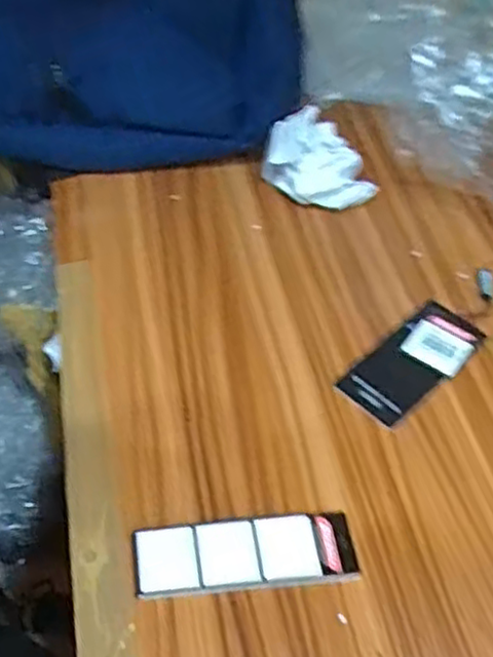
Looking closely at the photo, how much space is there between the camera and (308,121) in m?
0.567

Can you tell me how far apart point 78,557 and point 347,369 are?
21.3 centimetres

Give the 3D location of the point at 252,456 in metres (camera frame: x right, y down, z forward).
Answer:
(0.003, 0.077, 0.425)

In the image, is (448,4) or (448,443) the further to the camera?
(448,4)

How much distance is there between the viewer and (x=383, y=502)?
1.357 ft

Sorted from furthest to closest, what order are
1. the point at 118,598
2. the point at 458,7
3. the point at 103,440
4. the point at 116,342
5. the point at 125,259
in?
the point at 458,7, the point at 125,259, the point at 116,342, the point at 103,440, the point at 118,598

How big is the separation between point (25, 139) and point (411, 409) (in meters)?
0.374

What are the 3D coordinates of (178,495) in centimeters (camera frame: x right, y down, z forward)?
(-3.9, 9.6, 40.0)

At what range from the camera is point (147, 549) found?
378 millimetres

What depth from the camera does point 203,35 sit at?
64.8cm

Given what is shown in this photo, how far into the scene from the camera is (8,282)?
544mm

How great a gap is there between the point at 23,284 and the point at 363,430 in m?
0.284

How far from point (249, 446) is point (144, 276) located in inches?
6.43

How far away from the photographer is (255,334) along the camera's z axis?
497 mm

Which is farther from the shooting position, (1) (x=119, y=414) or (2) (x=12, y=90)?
(2) (x=12, y=90)

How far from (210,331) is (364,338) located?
0.348ft

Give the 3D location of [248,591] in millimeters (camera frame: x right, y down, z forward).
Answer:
(1, 140, 370)

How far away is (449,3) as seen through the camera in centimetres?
59.9

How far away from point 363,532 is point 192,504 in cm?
9.7

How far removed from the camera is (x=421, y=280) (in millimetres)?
539

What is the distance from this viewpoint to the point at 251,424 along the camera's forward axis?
44.3cm

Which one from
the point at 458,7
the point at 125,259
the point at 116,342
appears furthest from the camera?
the point at 458,7

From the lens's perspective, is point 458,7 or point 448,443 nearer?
point 448,443
